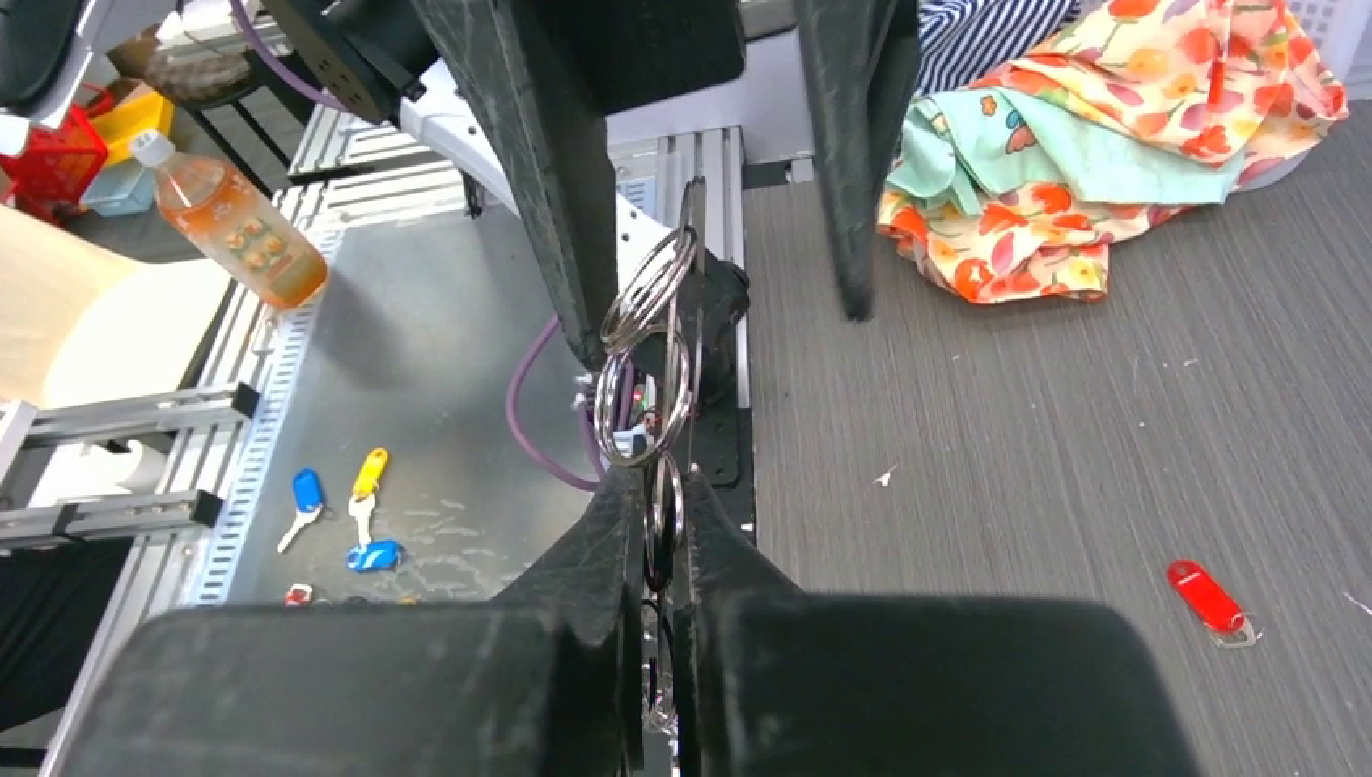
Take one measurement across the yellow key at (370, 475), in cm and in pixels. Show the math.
Physical span ≈ 4.8 cm
Endpoints: (360, 498), (383, 448)
Apparent span = √((383 - 360)² + (498 - 448)²) = 55 px
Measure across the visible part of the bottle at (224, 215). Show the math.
Physical span ≈ 7.8 cm
Endpoints: (197, 247), (251, 185)
Apparent span = √((251 - 197)² + (247 - 185)²) = 82 px
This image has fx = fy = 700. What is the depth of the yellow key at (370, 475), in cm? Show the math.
Distance from the camera = focal length × physical span / apparent span = 700 × 4.8 / 55 = 61.1 cm
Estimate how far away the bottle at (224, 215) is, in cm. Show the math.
Distance from the camera = focal length × physical span / apparent span = 700 × 7.8 / 82 = 66.6 cm
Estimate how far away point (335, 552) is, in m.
0.604
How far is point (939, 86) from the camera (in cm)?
59.6
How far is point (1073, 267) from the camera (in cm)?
55.2
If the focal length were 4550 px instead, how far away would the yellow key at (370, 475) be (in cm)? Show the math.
Distance from the camera = focal length × physical span / apparent span = 4550 × 4.8 / 55 = 397.1 cm
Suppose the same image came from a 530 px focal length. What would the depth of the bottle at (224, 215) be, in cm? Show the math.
Distance from the camera = focal length × physical span / apparent span = 530 × 7.8 / 82 = 50.4 cm
